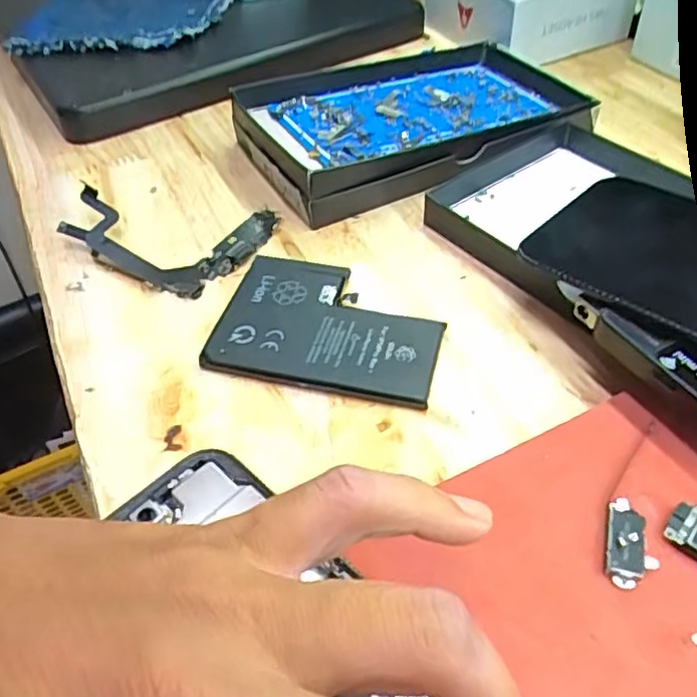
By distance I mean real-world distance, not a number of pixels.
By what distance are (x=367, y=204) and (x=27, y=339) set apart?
2.462ft

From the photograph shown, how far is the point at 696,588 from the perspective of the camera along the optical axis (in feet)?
0.59

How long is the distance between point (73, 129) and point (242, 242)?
0.15 meters

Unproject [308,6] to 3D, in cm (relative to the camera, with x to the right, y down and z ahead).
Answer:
(-2.7, -23.2, 43.9)

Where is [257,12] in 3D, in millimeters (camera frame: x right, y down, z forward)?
(-61, -224, 431)

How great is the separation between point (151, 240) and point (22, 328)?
67.4cm

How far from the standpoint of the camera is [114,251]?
0.988 ft

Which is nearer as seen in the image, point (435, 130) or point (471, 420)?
point (471, 420)

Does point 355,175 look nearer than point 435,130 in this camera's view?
Yes

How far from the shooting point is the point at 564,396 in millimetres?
236

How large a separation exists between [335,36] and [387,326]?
0.745 feet

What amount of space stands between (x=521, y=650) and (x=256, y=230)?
8.36 inches

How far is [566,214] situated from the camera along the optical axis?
25.9 cm

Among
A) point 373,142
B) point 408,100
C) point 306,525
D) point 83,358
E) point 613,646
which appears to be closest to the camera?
point 306,525

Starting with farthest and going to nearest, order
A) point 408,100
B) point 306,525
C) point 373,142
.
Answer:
1. point 408,100
2. point 373,142
3. point 306,525

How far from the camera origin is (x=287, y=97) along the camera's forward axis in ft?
1.17

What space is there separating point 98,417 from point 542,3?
320 millimetres

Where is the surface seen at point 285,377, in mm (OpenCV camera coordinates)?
(-24, 11, 244)

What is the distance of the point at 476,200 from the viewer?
0.31m

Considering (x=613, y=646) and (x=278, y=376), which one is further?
(x=278, y=376)

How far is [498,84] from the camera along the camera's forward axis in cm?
37.1

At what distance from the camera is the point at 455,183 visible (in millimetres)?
306

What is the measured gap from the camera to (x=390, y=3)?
0.43 m
